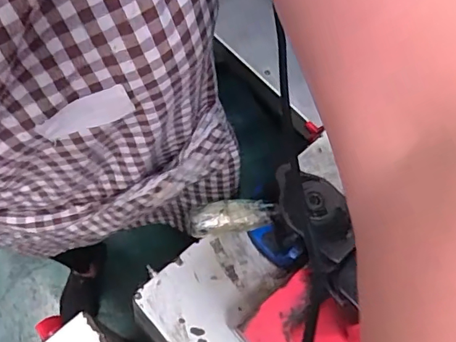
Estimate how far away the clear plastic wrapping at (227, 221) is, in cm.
48.9
